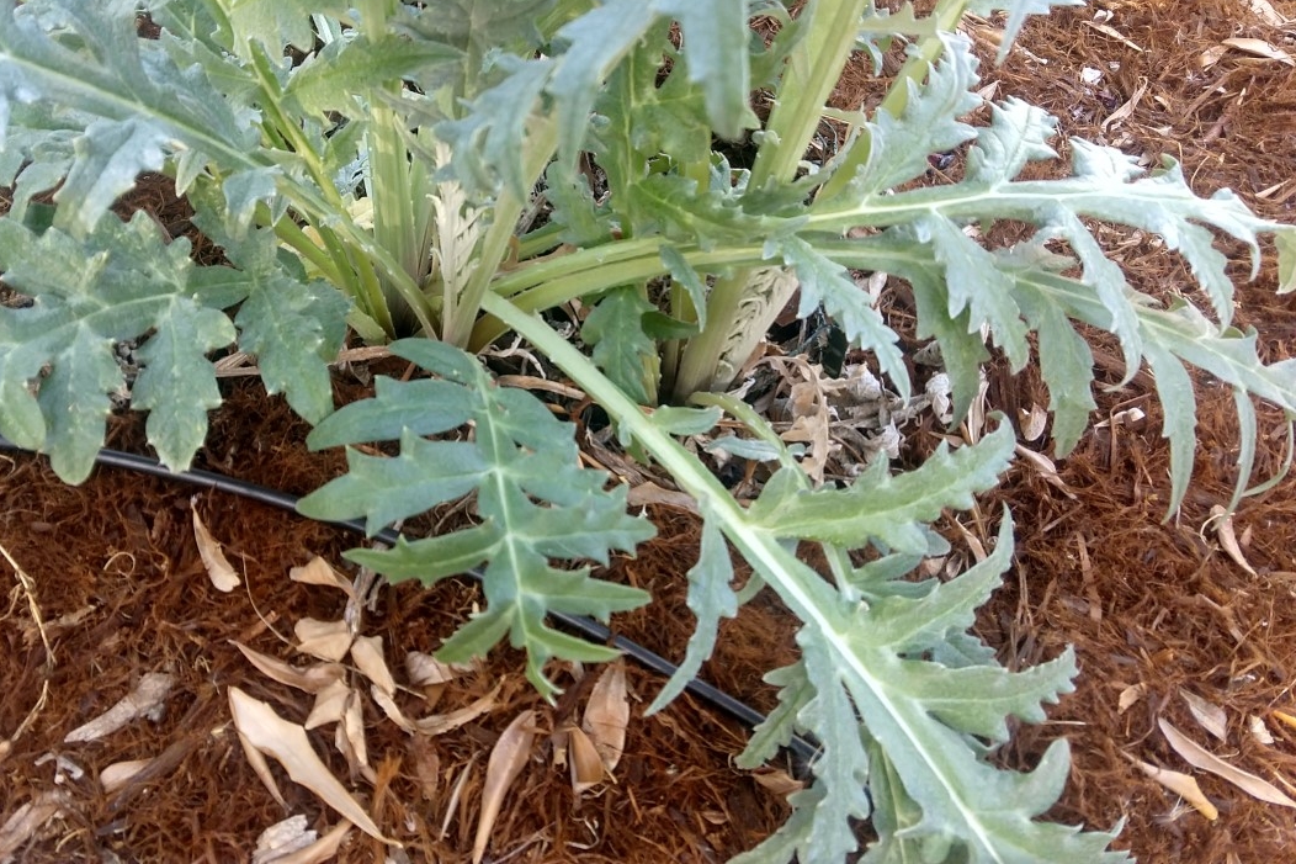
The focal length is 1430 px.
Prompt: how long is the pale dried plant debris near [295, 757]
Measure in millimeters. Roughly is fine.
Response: 110

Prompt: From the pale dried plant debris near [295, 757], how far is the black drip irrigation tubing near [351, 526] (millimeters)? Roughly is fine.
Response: 123

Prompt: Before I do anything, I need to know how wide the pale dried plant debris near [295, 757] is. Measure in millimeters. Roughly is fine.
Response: 20

